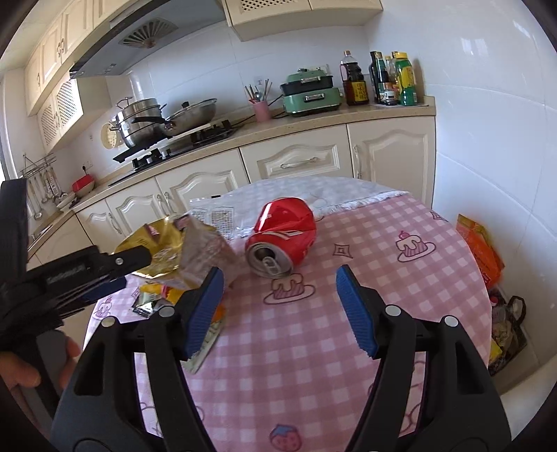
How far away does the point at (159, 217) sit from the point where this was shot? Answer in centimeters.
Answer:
Roughly 91.8 centimeters from the viewpoint.
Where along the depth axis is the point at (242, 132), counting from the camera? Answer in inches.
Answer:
The point at (242, 132) sits about 31.8 inches away.
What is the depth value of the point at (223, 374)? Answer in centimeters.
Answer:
It's about 14.4 centimeters away.
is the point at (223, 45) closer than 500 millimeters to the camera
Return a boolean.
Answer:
false
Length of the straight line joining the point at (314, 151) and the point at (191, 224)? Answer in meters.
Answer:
About 0.662 meters.
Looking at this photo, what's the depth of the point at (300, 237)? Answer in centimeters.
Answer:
The depth is 22.2 centimeters.
